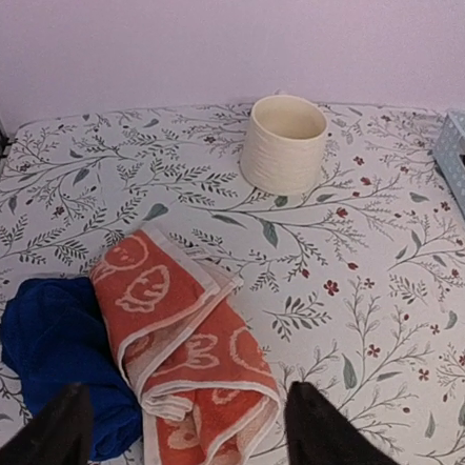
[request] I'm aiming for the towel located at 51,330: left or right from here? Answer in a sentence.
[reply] From the hand's current position, the towel located at 51,330 is to the left.
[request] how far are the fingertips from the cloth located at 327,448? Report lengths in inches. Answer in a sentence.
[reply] From the fingertips, the distance to the cloth located at 327,448 comes to 1.7 inches.
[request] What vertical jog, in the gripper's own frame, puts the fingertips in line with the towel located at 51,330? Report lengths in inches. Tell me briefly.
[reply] It's 3.7 inches down in the gripper's frame.
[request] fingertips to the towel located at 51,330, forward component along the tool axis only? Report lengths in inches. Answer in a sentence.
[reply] The axial distance from the jaws to the towel located at 51,330 is 4.9 inches.
